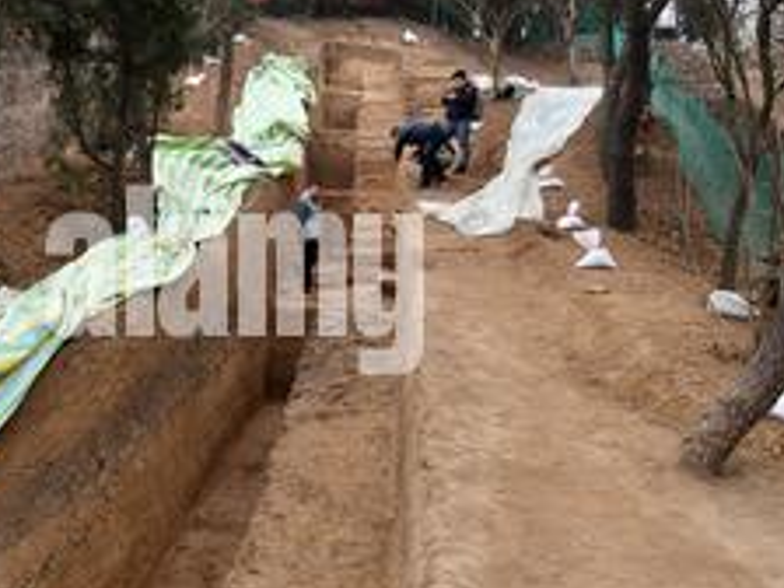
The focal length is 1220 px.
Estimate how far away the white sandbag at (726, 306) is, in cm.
839.8
